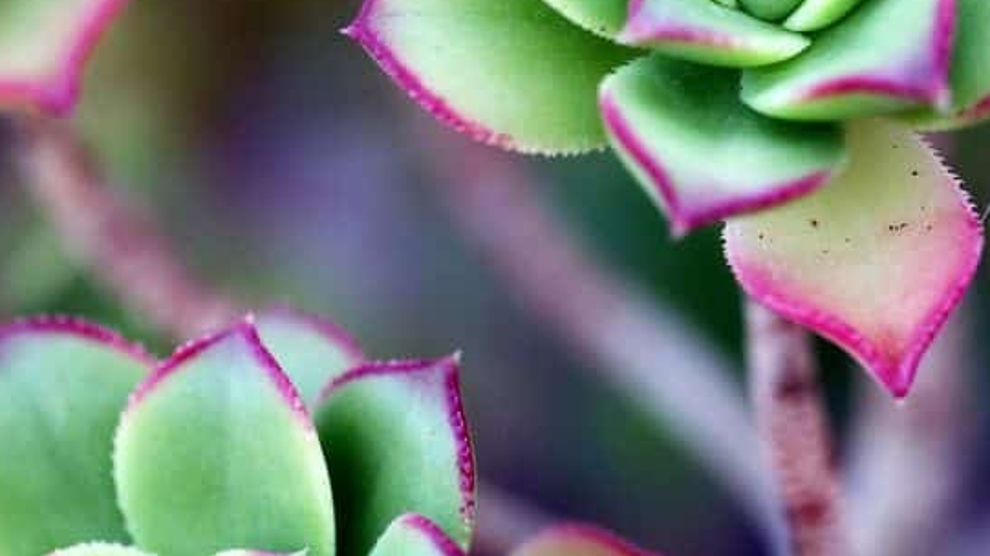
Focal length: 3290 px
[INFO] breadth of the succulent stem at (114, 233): 0.9 centimeters
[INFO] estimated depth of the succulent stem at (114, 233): 39.2 centimeters
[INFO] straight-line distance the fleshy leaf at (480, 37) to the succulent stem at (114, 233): 10.2 centimeters
